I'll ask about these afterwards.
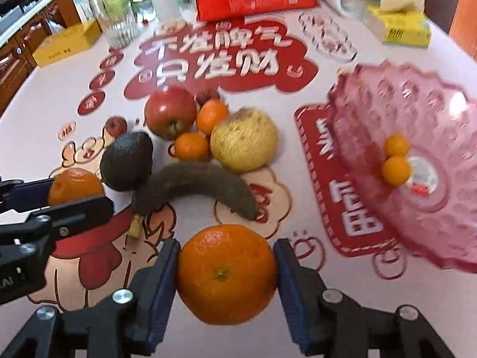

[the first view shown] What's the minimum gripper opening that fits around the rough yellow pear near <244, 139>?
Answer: approx. 2.8 in
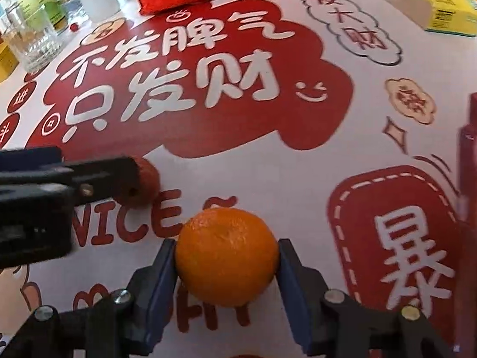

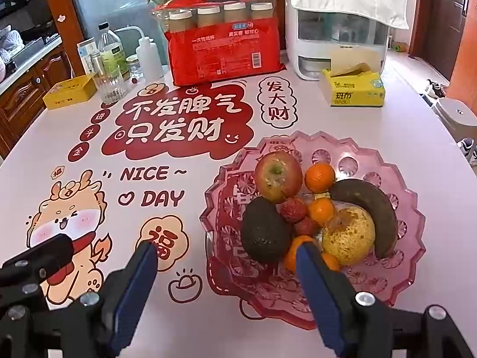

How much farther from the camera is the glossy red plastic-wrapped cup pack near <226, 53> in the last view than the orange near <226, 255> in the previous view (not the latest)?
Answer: 19.9 in
